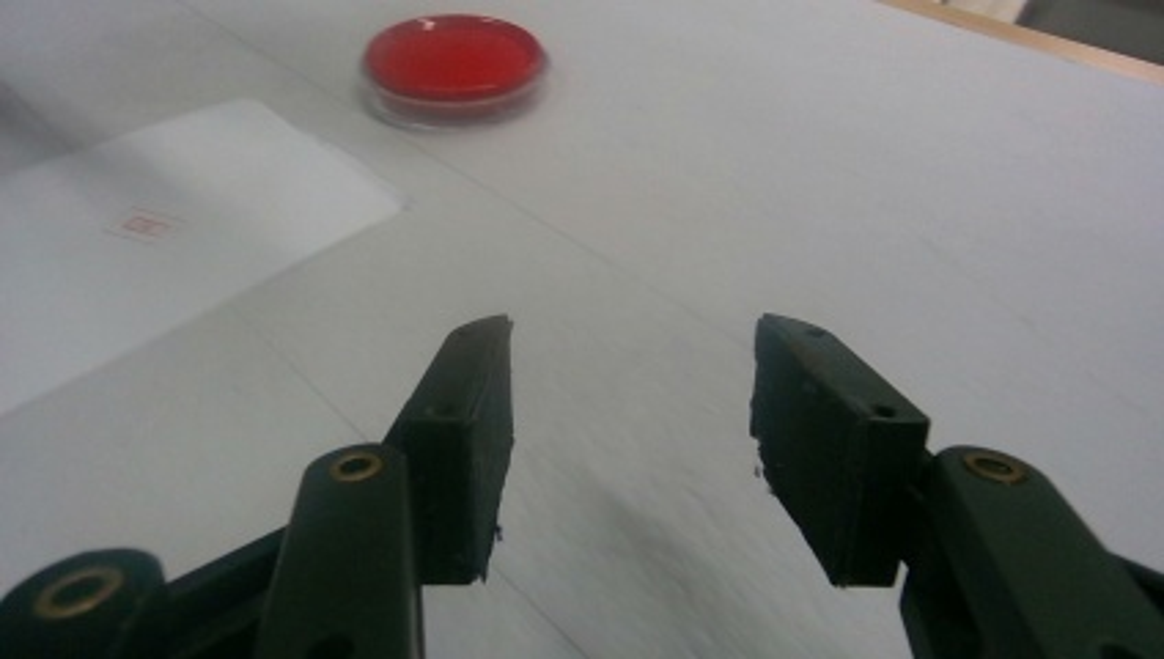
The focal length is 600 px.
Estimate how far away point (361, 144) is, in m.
0.23
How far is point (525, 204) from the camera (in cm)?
21.1
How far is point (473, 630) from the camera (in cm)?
11.9
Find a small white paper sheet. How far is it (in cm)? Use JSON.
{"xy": [152, 223], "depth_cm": 19.3}
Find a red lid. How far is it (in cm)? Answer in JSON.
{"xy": [454, 59], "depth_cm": 25.2}
